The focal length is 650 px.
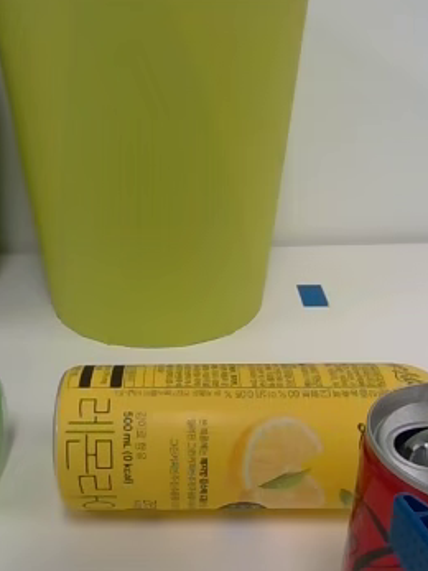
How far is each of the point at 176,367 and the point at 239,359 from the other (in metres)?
0.134

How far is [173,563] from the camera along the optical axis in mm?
260

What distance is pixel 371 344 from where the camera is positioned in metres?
0.431

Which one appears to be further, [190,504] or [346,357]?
[346,357]

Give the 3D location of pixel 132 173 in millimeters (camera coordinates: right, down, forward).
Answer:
(-46, -62, 364)

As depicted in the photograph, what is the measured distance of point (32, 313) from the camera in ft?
1.515

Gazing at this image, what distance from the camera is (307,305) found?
483 millimetres

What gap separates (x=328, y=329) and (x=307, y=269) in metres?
0.104

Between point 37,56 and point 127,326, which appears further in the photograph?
point 127,326

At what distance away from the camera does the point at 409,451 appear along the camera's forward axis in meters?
0.176

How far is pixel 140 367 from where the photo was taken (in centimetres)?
27.9

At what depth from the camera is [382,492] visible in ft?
0.557

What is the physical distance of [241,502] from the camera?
0.266 meters

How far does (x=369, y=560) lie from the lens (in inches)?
7.08

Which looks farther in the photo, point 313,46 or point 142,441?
point 313,46

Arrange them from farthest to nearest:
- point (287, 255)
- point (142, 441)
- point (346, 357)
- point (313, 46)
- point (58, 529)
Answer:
point (287, 255), point (313, 46), point (346, 357), point (58, 529), point (142, 441)

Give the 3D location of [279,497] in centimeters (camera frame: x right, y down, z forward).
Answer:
(2.7, 8.8, 26.4)

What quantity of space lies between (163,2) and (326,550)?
26.2 cm

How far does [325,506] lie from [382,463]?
11.3 cm

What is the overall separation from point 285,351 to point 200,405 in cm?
16.8

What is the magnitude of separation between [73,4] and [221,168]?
0.117 m

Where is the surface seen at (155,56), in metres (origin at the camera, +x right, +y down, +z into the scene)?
(-0.030, -0.115, 0.332)

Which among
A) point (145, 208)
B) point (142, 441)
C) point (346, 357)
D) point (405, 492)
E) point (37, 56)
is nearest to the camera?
point (405, 492)
